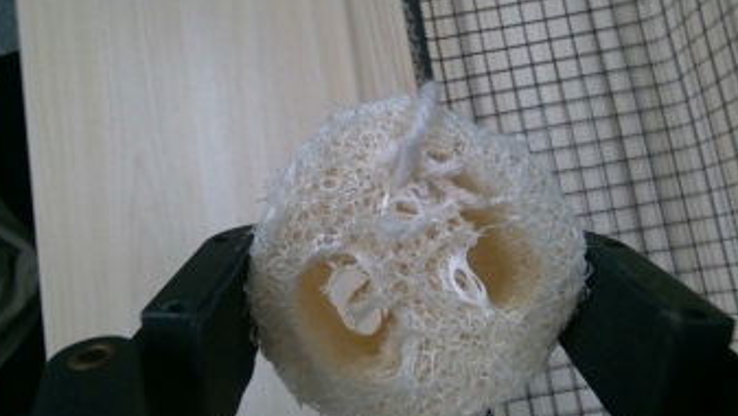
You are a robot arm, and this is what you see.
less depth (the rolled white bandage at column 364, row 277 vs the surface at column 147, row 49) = Not in view.
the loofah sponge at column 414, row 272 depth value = 72 mm.
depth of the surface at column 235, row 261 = 81 mm.
